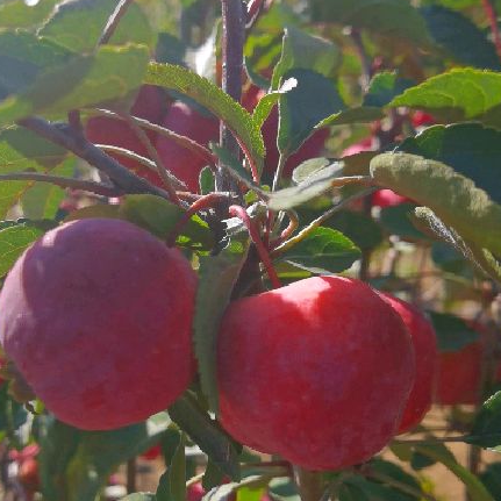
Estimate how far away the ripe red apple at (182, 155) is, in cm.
29.9
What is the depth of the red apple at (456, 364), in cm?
47.3
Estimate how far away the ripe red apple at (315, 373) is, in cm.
19.2
